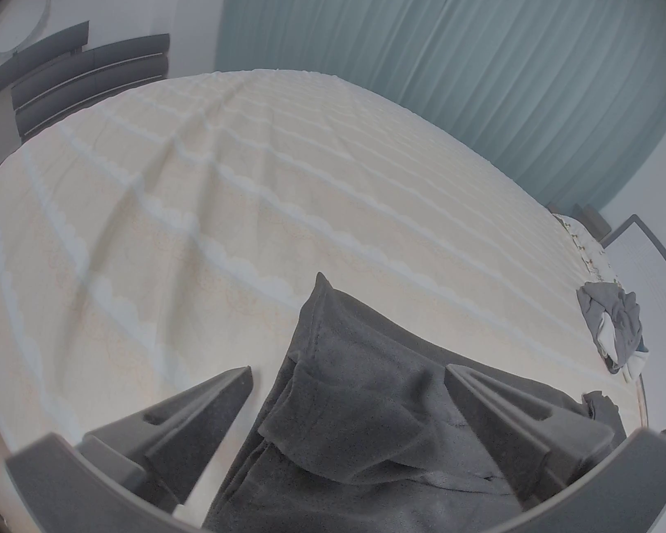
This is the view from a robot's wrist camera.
**Question:** Need the camera-distance difference: the surface at (473,324) minus the surface at (249,433). Report lengths in centimeters.
**Answer:** Approx. 8.9 cm.

**Question:** How much greater is the camera distance to the surface at (497,299) than to the surface at (319,283)? Report lengths in centimeters.
**Answer:** Approx. 5.8 cm.

**Question:** whats closer to the camera the surface at (515,213) or the surface at (471,198)
**Answer:** The surface at (471,198).

